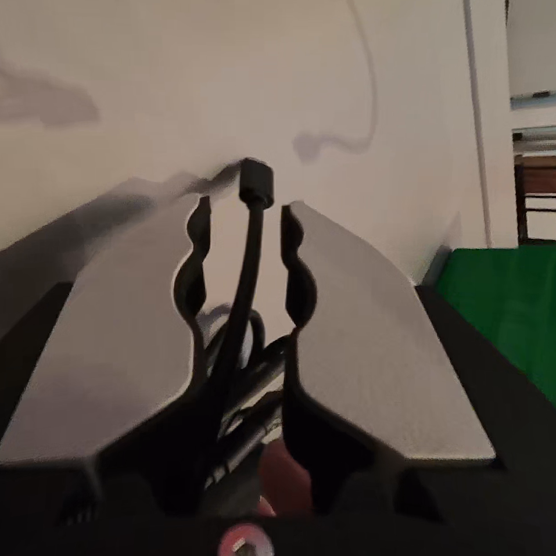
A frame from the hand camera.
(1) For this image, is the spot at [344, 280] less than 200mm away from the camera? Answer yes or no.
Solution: yes
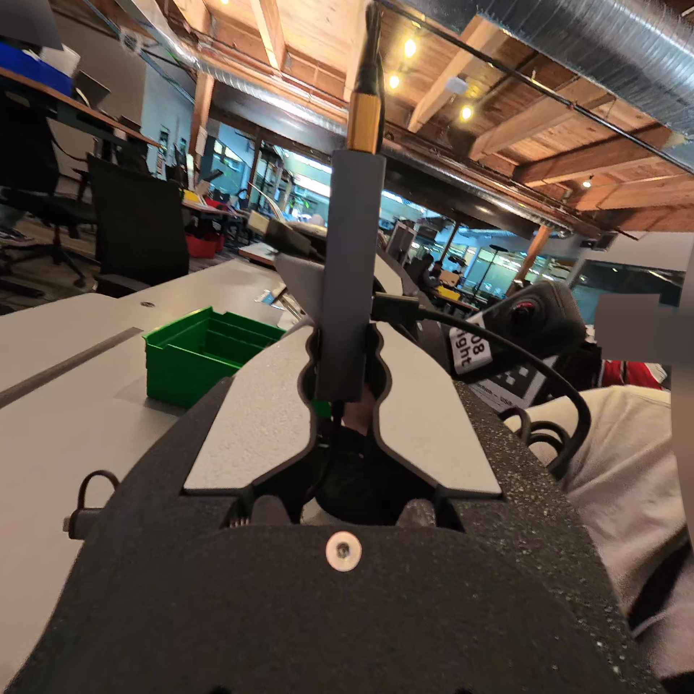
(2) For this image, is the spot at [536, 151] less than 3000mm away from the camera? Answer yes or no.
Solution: no
